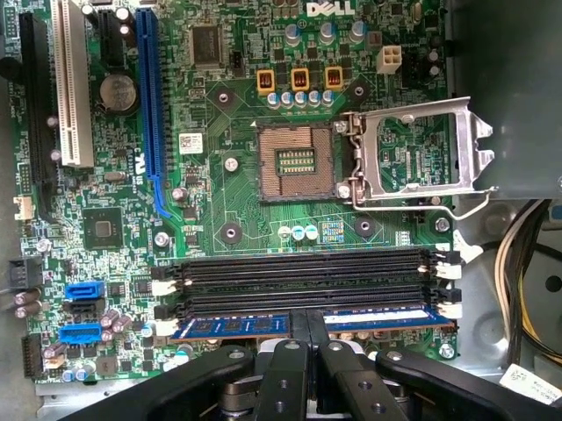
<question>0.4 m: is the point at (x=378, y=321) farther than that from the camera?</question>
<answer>Nope</answer>
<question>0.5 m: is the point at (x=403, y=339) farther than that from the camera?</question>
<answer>Nope</answer>
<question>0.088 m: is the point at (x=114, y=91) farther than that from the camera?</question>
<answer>Yep</answer>
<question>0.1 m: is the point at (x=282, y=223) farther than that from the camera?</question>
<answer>Yep</answer>
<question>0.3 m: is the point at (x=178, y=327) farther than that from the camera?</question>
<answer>Nope</answer>
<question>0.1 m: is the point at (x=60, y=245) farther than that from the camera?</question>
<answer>Yep</answer>
